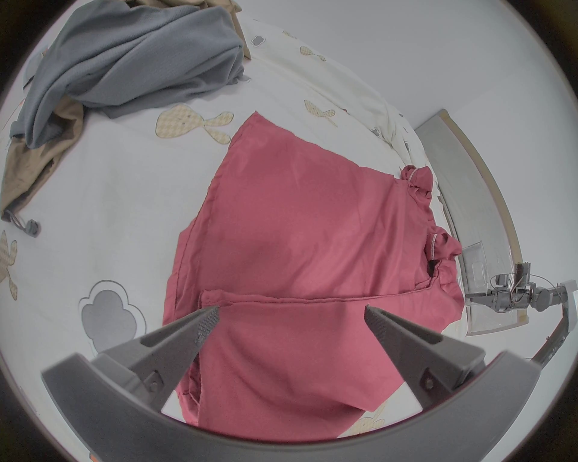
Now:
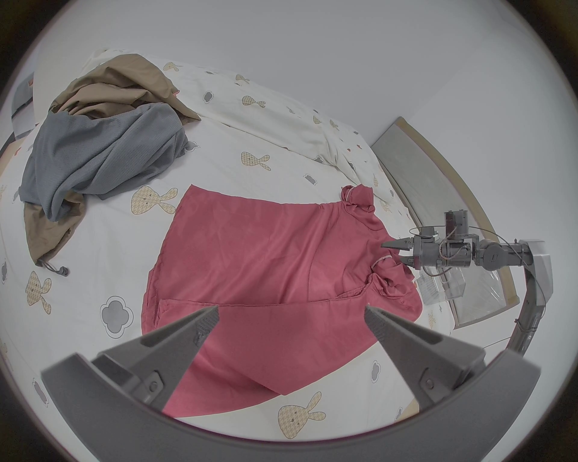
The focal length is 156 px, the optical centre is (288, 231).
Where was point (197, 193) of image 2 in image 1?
[265, 123]
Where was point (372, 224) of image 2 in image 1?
[426, 213]
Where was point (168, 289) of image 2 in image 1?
[218, 271]
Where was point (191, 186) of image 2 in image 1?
[256, 113]
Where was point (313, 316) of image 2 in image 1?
[402, 312]
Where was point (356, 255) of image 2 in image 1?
[422, 243]
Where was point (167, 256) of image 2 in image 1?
[218, 206]
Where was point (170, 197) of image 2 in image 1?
[221, 123]
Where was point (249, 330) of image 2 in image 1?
[349, 336]
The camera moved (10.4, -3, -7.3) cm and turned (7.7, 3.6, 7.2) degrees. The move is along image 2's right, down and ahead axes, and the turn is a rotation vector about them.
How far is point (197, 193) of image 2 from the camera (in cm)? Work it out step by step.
In image 1: (265, 123)
Lens distortion: too large to triangulate
Estimated depth ≈ 24.1 cm
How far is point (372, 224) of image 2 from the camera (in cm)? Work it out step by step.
In image 1: (426, 213)
Lens distortion: too large to triangulate
Estimated depth ≈ 46.6 cm
